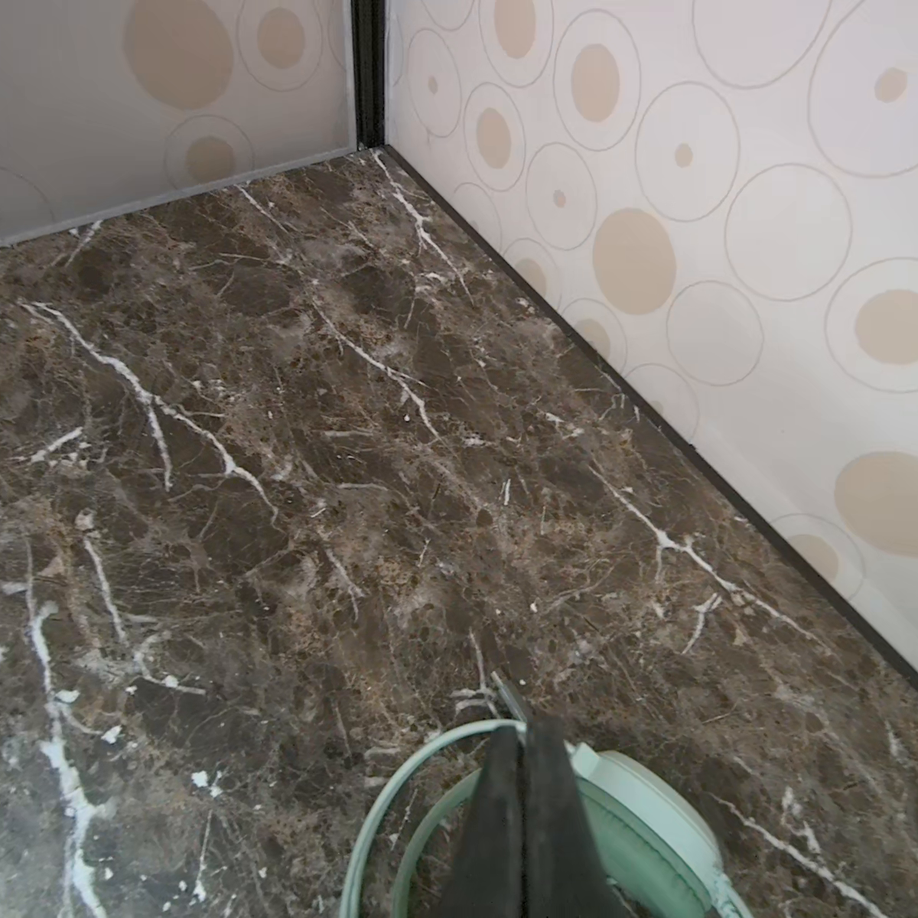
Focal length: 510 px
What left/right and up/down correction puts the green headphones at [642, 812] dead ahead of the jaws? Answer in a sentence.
For the TCP to aim directly at the green headphones at [642, 812], the required in-plane correction is 6.9 cm to the right and 21.8 cm down.
